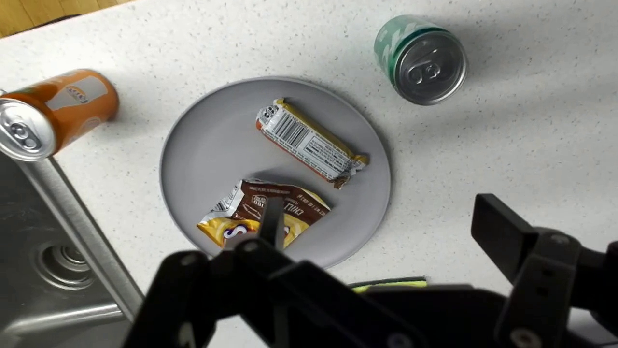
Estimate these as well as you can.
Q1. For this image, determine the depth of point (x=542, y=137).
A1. 0.396 metres

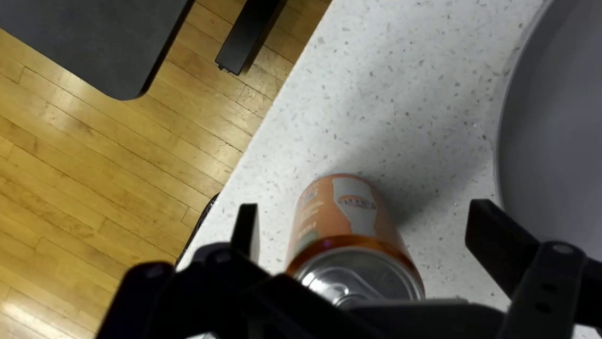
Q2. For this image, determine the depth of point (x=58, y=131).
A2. 1.140 metres

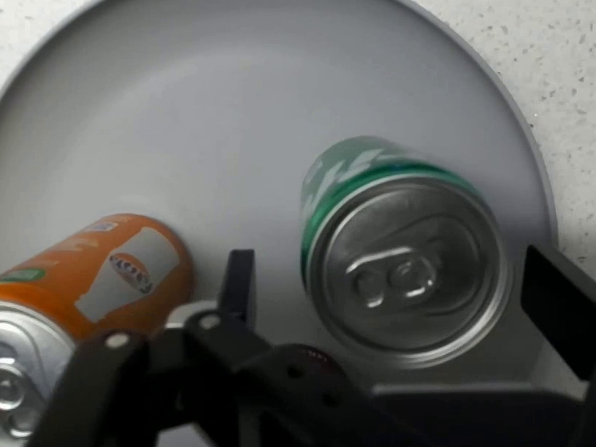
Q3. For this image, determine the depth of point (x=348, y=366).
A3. 0.261 metres

